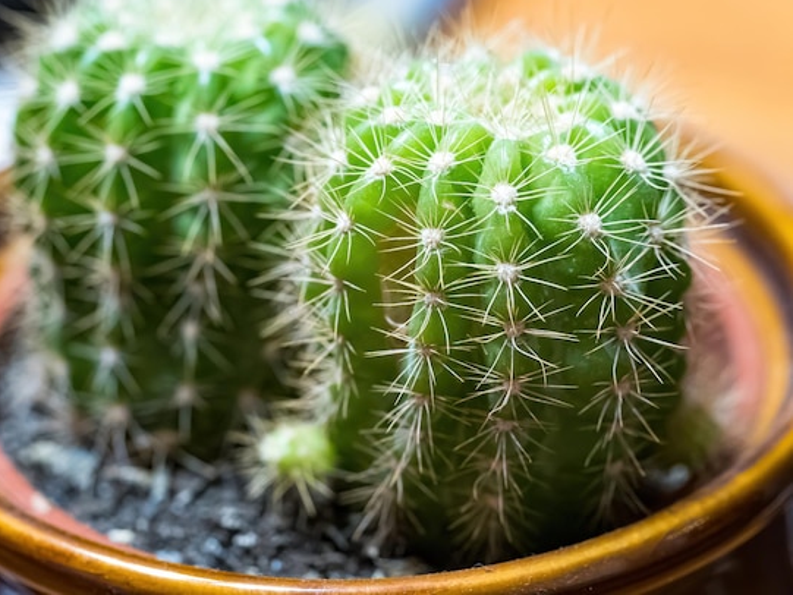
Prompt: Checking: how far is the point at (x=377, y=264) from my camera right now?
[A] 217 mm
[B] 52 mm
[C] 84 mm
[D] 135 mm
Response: A

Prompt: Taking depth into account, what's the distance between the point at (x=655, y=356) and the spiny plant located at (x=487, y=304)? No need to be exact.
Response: 23 mm.

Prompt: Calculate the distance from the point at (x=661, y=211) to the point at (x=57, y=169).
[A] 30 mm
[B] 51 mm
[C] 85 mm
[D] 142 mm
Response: C

